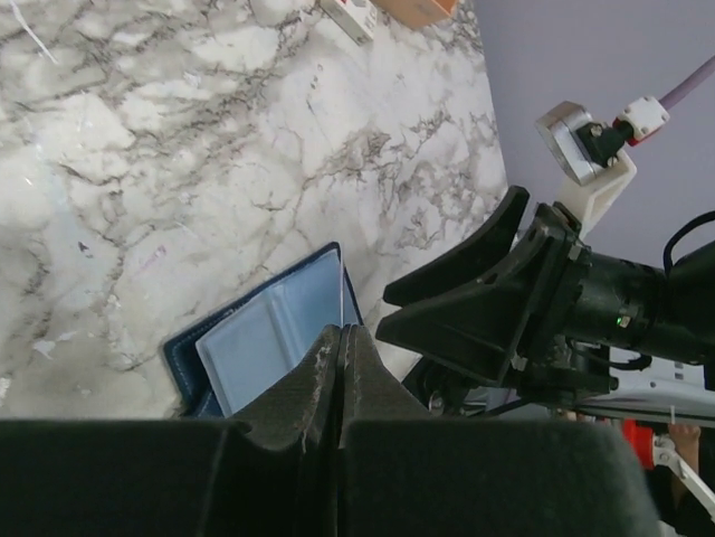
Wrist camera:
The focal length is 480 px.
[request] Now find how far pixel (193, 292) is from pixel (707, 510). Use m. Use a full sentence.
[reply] Between pixel (707, 510) and pixel (193, 292), the distance is 1.638 m.
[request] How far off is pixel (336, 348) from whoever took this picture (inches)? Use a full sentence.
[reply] Pixel (336, 348) appears at a camera distance of 4.7 in.
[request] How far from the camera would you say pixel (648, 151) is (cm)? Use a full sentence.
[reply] Measured from the camera, pixel (648, 151) is 62.2 cm away.
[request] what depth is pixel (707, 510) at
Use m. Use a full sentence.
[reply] The z-distance from the camera to pixel (707, 510) is 1.310 m.
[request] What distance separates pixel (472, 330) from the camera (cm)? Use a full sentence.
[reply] The depth of pixel (472, 330) is 28.2 cm.
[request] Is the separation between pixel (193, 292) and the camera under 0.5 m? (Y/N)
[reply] Y.
